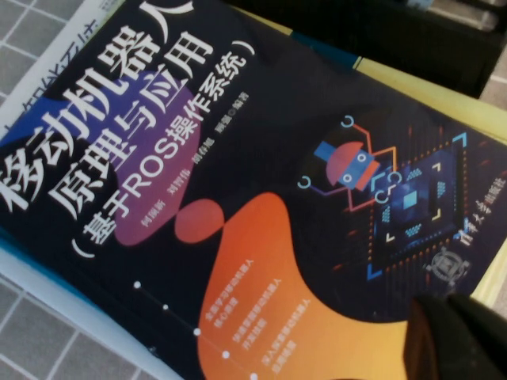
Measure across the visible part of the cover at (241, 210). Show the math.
True size ~ 17.3 cm
Edges: (165, 361), (320, 57)
Size in the image = sqrt((320 - 165)**2 + (361 - 57)**2) = 341 px
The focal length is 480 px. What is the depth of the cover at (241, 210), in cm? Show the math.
Depth = focal length * true size / size in the image = 480 * 17.3 / 341 = 24.4 cm
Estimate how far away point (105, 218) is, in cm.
24.4
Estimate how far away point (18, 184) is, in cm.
25.8
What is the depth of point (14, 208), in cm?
25.4
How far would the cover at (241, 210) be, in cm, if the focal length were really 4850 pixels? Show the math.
Depth = focal length * true size / size in the image = 4850 * 17.3 / 341 = 246.1 cm
